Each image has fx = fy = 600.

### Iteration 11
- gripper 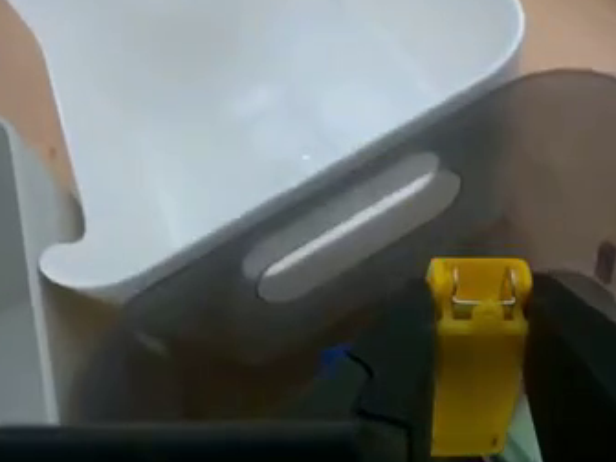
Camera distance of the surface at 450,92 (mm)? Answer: 141
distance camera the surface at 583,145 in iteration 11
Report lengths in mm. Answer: 142
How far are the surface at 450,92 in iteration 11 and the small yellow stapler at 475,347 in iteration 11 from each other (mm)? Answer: 69

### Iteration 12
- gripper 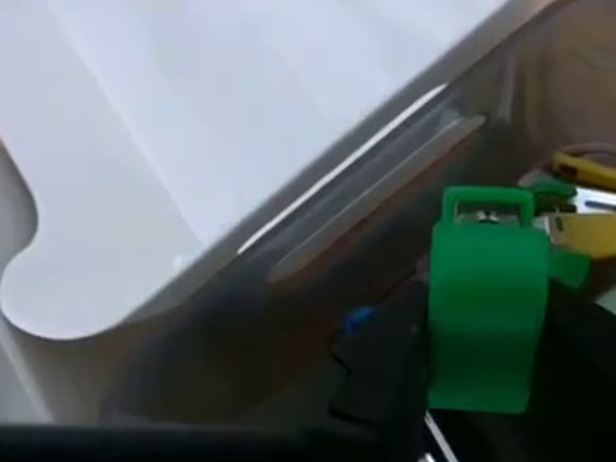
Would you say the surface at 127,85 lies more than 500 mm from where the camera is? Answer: no
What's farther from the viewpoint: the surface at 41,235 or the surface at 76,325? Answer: surface at 41,235
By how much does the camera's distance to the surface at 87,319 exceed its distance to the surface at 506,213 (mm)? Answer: 22

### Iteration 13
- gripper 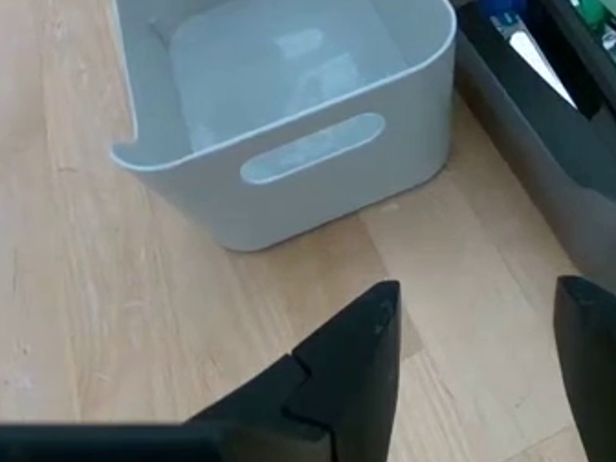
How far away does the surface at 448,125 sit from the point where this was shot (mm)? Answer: 252
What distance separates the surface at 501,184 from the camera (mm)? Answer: 266
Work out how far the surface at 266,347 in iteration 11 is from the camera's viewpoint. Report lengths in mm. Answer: 173
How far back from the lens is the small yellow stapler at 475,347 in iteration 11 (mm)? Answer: 98

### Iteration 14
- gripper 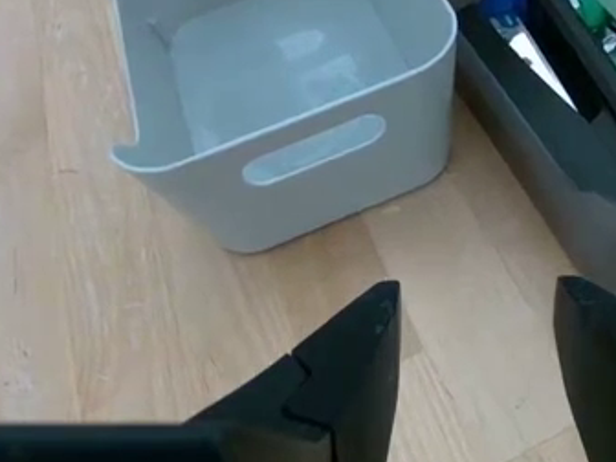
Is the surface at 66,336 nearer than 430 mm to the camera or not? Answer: yes

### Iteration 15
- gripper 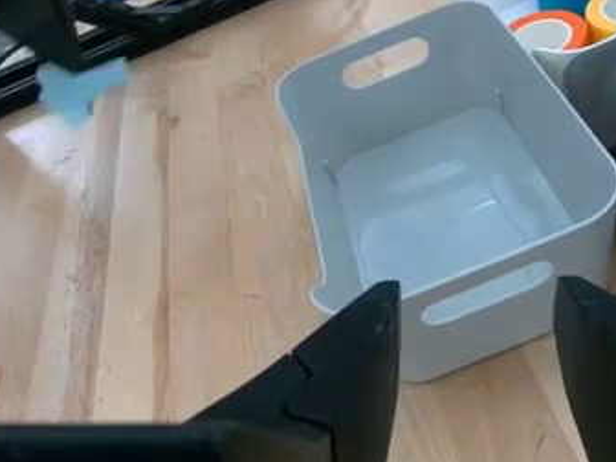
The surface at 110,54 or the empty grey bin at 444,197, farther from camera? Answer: surface at 110,54
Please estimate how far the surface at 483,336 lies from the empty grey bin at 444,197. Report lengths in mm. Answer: 118
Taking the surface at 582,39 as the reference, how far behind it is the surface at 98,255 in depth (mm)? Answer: 113
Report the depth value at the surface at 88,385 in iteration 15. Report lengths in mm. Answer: 385

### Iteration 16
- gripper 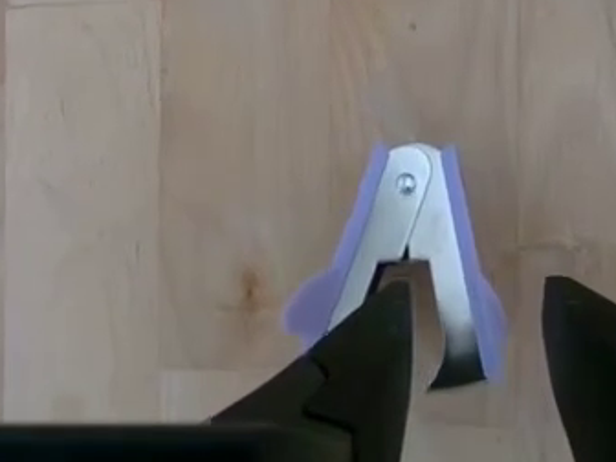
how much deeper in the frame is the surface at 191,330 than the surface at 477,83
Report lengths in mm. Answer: 28
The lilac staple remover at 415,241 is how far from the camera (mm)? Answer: 134
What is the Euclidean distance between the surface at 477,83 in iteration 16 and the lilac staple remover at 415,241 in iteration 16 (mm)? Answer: 42
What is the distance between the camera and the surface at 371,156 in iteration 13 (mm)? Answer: 243
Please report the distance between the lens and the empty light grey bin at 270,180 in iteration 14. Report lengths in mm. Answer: 237
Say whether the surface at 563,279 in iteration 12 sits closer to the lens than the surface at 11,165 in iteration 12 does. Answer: yes
